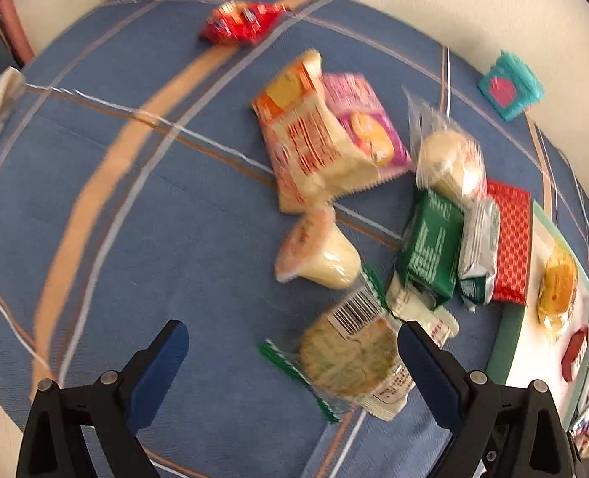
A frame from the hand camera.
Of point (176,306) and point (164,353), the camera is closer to point (164,353).
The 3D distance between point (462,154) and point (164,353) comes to 202 millimetres.
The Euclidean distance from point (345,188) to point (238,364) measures 118 millimetres.
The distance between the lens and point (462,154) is 144 millimetres.
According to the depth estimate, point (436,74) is 239 millimetres from the camera.
